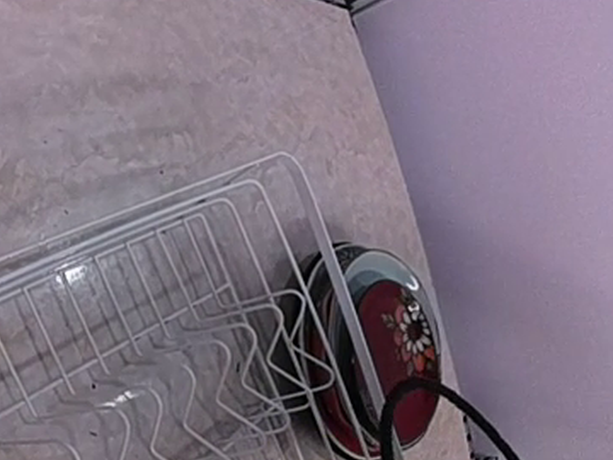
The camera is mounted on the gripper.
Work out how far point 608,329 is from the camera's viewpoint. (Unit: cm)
75.0 centimeters.
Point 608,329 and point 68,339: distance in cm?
About 69.0 centimeters, straight-line.
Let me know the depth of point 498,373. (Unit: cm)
Estimated at 85.3 centimeters.
